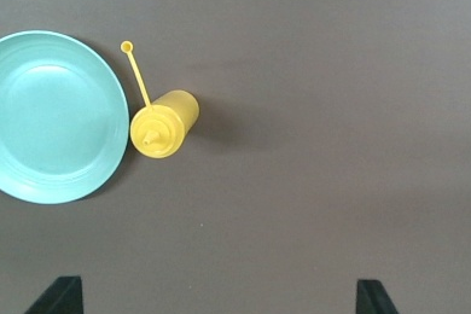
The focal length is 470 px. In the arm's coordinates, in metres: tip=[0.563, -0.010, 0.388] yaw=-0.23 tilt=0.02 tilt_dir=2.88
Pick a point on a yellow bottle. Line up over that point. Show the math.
Yellow bottle: at (161, 126)
Going straight down, the gripper lands at: (249, 131)
Error right in the image ≈ -0.072 m
Error up in the image ≈ 0.027 m
Image right, in the arm's axes = (cos(yaw), sin(yaw)) = (cos(-0.23), sin(-0.23)) = (0.974, -0.228)
Image up, in the arm's axes = (-sin(yaw), cos(yaw)) = (0.228, 0.974)
Move = error right × image right + error up × image up = -0.072 × (0.974, -0.228) + 0.027 × (0.228, 0.974) = (-0.064, 0.043) m
Target = tip + move = (0.563, -0.010) + (-0.064, 0.043) = (0.499, 0.033) m
Length of the move = √((-0.064)² + 0.043²) = 0.077 m
Lined up already (within 0.02 m)? 0.077 ≥ 0.02, so no
